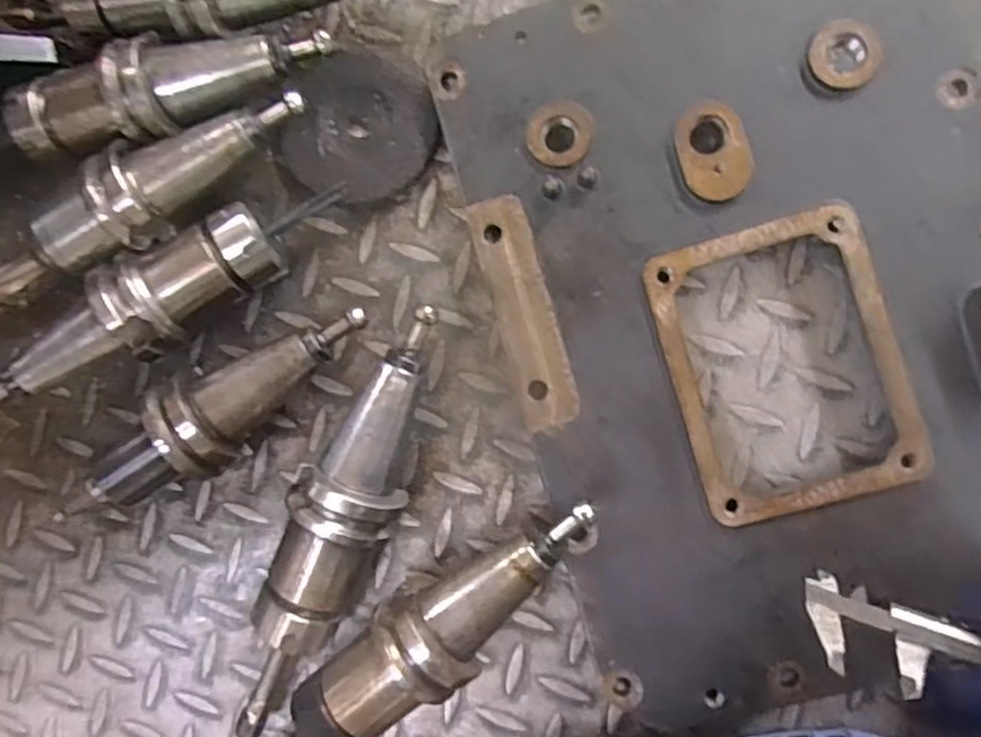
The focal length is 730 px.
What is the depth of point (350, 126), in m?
0.424
